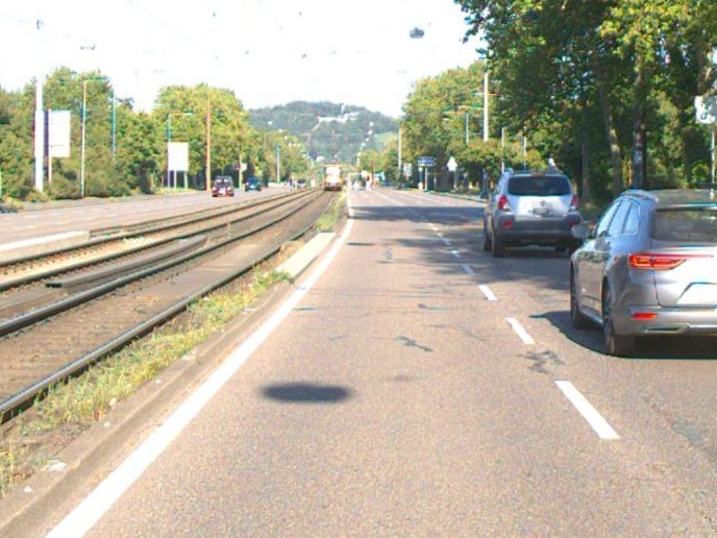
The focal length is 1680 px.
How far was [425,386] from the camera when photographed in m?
12.6

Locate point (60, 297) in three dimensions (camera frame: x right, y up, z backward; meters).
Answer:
(-4.10, -0.37, -23.54)

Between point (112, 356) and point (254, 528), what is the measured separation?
848 cm

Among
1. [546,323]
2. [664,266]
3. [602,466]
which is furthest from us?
[546,323]

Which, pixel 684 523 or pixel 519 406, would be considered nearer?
pixel 684 523

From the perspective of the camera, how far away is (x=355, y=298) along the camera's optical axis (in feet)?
71.3

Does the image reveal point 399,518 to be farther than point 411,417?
No

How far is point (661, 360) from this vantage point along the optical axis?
47.9ft

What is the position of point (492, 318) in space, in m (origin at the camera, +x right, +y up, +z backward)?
(1.51, -0.53, -18.82)

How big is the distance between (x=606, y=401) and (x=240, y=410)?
8.68 ft

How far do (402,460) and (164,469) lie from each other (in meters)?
1.30

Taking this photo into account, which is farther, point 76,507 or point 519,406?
point 519,406

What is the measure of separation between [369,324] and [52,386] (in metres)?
5.42

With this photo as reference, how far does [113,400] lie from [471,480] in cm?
349

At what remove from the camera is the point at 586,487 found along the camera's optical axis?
28.1 ft

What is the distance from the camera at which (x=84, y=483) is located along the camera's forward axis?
27.6ft

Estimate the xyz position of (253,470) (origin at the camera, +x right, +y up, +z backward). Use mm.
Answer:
(-551, -1011, -8991)

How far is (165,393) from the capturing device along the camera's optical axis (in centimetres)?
1126

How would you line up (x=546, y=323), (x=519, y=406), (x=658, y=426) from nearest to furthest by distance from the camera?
(x=658, y=426)
(x=519, y=406)
(x=546, y=323)

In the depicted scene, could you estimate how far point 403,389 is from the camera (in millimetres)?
12398

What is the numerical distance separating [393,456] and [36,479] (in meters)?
1.95

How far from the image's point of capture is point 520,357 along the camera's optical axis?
48.3 ft

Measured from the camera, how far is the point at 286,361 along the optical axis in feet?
46.8
